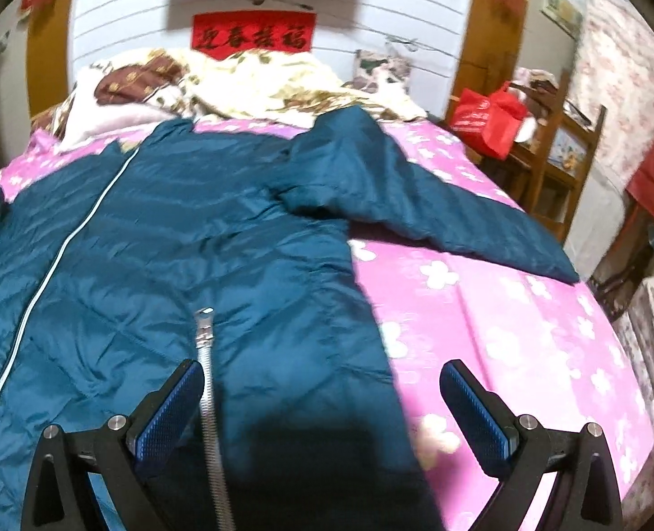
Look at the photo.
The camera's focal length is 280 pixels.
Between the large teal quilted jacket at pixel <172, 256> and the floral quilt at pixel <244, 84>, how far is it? 85.8 centimeters
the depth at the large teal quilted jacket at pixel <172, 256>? 18.8 centimeters
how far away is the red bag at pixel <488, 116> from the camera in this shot 85.1 centimeters
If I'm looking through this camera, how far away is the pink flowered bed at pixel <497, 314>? 23.0 centimeters
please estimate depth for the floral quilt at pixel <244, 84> 77.2 centimeters
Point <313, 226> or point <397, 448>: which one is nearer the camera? point <397, 448>
